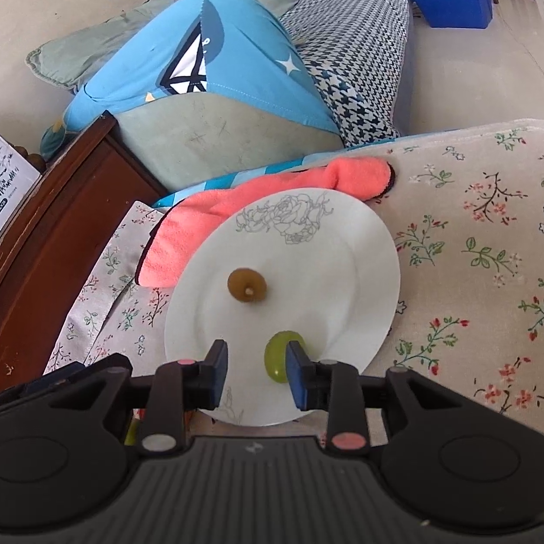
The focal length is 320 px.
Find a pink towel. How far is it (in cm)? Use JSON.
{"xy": [191, 220], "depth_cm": 35.5}
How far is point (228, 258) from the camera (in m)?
0.304
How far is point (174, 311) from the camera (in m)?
0.295
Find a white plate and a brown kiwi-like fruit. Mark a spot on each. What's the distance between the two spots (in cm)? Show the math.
White plate: at (323, 253), depth ≈ 25.0 cm
Brown kiwi-like fruit: at (247, 284), depth ≈ 25.7 cm
Difference in the image plane ≈ 6.5 cm
Depth difference = 25.7 - 25.0 = 0.7 cm
Straight-line distance = sqrt(difference in the image plane^2 + depth difference^2) = sqrt(6.5^2 + 0.7^2) = 6.5 cm
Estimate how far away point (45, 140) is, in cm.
57.8
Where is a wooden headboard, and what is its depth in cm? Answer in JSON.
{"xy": [25, 288], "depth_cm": 35.9}
